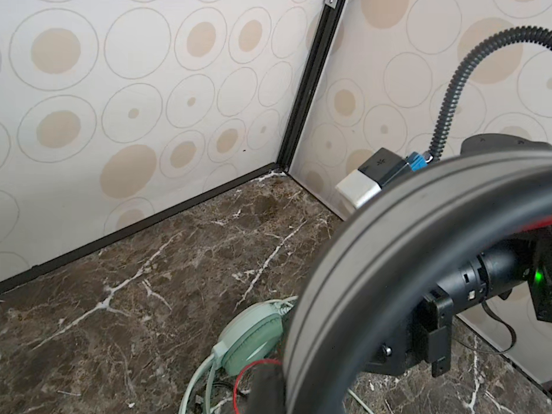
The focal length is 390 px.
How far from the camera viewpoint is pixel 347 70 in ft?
2.763

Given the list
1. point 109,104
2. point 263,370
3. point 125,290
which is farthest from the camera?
point 125,290

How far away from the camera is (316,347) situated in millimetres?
70

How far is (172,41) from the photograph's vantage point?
1.947 ft

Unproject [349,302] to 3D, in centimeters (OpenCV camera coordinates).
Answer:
(1.2, 1.5, 6.8)

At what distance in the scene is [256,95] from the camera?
0.817 m

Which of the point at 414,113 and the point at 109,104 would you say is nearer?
the point at 109,104

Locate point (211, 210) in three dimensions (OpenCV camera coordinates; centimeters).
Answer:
(-13.1, 0.3, 82.3)

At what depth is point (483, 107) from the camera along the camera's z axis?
684 millimetres

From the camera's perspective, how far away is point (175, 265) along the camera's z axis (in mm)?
707

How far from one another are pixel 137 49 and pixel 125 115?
0.103m

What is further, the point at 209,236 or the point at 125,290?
the point at 209,236

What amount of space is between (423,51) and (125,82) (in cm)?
53.5

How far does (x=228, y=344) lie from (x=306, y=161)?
55.7cm

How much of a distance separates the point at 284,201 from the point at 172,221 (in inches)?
10.03

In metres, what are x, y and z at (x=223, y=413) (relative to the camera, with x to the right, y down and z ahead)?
(-0.068, 0.254, 0.566)

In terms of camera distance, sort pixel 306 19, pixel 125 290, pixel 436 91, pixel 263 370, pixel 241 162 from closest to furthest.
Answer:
pixel 263 370, pixel 125 290, pixel 436 91, pixel 306 19, pixel 241 162

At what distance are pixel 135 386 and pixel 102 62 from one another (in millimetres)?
409

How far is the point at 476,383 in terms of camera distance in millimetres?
698

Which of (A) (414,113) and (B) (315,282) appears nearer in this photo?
(B) (315,282)

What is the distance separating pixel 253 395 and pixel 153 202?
75.1 cm

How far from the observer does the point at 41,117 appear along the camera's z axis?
0.527 meters

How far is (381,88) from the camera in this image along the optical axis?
31.60 inches
